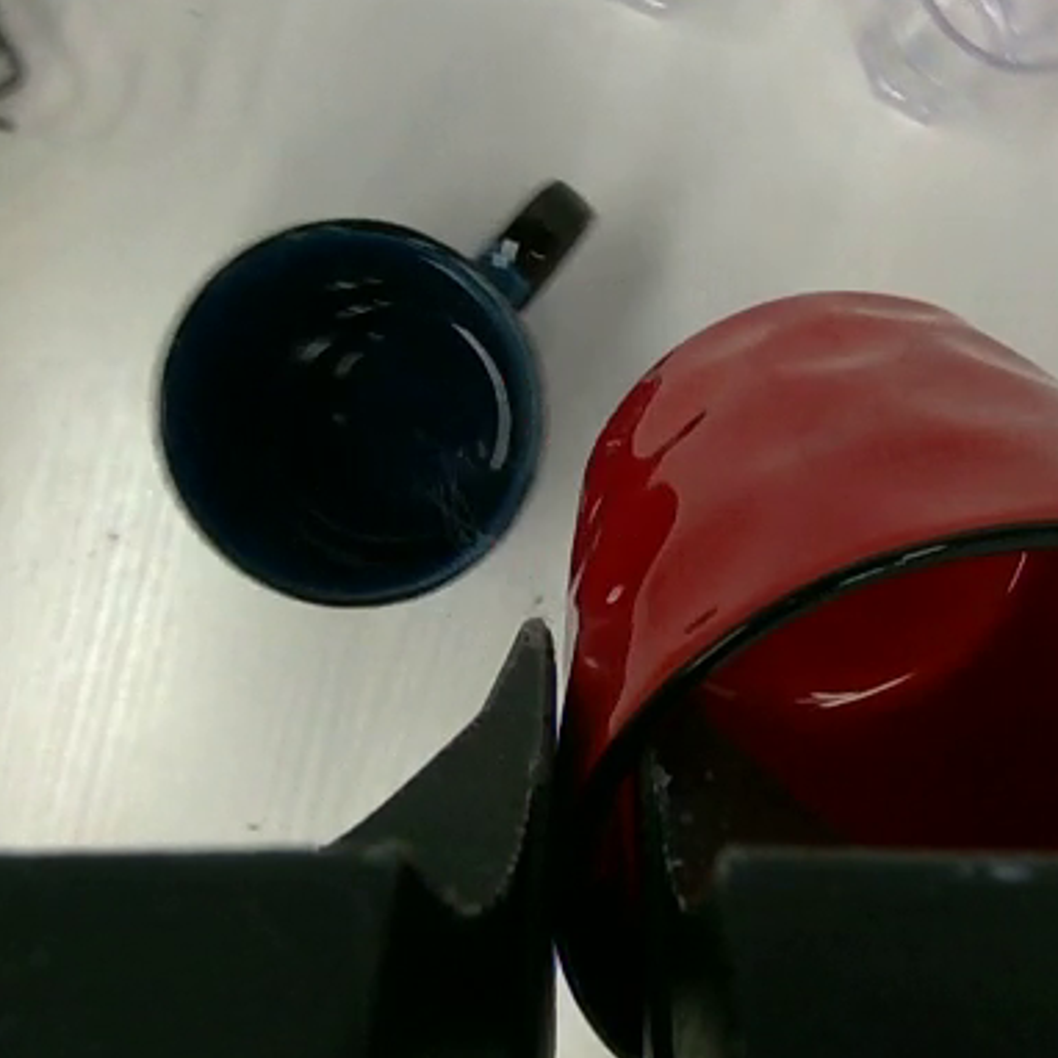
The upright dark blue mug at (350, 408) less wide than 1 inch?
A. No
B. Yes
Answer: A.
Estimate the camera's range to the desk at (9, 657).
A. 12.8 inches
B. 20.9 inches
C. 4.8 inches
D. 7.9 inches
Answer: A.
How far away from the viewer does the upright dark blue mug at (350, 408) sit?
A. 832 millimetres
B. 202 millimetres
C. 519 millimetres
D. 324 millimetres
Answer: D.
